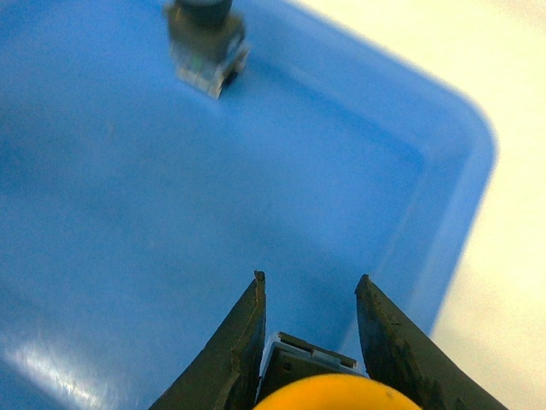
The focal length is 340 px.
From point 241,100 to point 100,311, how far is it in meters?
0.15

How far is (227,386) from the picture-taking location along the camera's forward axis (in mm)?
62

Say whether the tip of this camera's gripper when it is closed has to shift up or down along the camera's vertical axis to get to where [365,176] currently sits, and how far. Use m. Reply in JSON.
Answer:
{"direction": "up", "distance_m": 0.047}

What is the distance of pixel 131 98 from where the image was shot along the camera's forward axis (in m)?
0.21

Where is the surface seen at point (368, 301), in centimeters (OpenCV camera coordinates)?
(2.3, 2.2, 8.8)

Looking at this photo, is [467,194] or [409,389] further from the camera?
[467,194]

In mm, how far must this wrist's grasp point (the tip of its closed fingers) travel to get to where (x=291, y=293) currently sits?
80

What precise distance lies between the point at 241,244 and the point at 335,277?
54 millimetres

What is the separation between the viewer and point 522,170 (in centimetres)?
23.3

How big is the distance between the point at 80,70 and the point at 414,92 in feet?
0.68

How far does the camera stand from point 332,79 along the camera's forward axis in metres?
0.22

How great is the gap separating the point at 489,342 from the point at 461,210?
0.239 feet

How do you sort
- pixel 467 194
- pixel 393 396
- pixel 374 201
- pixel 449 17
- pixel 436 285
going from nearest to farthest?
pixel 393 396 → pixel 436 285 → pixel 467 194 → pixel 374 201 → pixel 449 17

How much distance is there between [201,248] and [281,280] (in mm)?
45

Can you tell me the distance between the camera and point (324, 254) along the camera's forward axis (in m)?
0.19

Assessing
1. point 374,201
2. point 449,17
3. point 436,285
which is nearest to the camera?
point 436,285

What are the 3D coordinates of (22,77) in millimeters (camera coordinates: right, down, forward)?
(-156, -84, 208)

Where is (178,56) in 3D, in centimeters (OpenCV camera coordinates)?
(-5.8, -9.2, 19.9)

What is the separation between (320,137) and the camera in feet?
0.72

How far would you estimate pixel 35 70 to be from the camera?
0.21 meters

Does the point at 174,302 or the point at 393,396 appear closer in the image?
the point at 393,396

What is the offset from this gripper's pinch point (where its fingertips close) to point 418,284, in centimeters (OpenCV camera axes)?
(5.6, 1.0, 6.0)

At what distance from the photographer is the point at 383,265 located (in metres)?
0.19

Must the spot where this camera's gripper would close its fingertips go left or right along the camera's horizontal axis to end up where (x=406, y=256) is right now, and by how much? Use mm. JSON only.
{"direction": "right", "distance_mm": 56}

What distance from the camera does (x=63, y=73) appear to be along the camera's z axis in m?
0.21

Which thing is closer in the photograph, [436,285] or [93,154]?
[436,285]

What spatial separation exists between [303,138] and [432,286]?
115 millimetres
